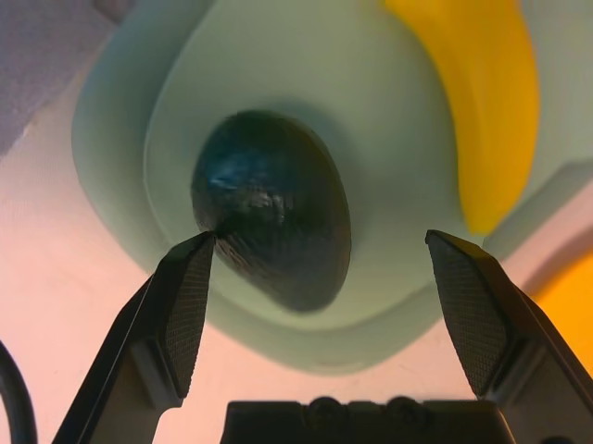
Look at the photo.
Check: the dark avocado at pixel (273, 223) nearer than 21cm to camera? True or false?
True
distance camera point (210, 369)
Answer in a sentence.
The estimated depth of point (210, 369) from the camera is 20.2cm.
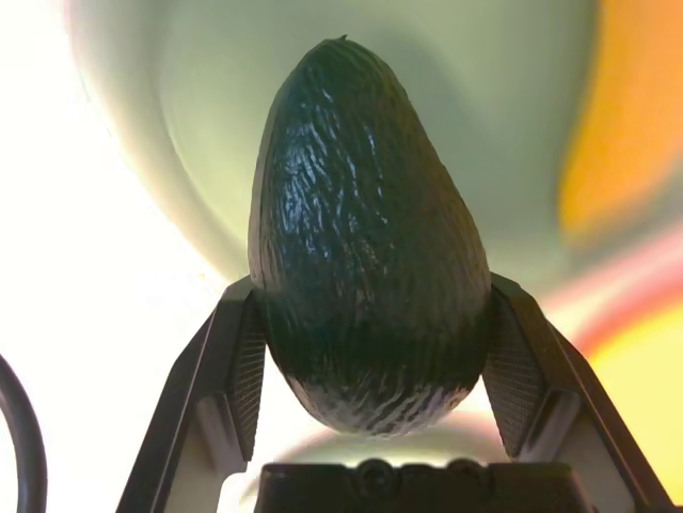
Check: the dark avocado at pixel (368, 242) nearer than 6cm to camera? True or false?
False
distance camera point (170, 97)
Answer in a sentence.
The estimated depth of point (170, 97) from the camera is 15.3cm.
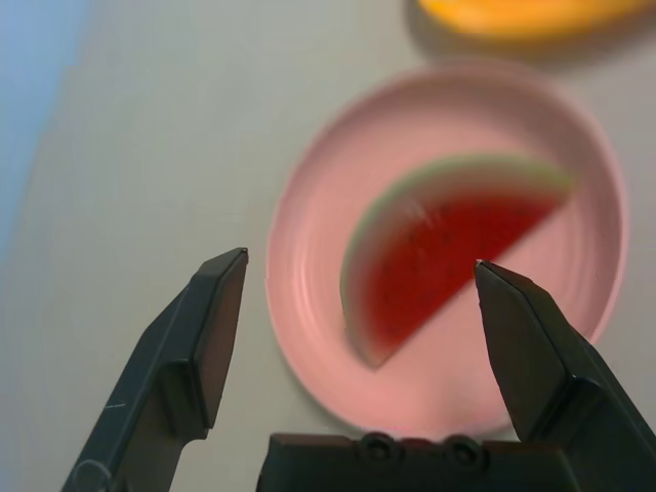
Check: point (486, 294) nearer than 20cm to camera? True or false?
True
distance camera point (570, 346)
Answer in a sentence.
The estimated depth of point (570, 346) from the camera is 8.3cm.
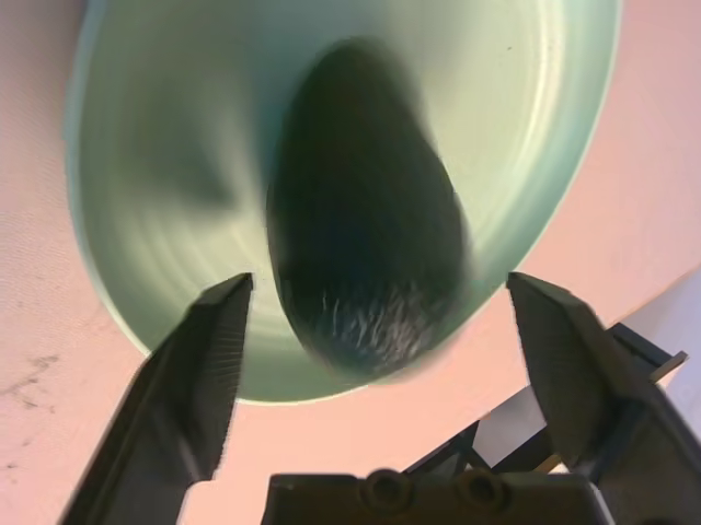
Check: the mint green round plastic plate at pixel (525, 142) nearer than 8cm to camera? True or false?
False
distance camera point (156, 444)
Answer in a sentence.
The estimated depth of point (156, 444) from the camera is 7.3cm.
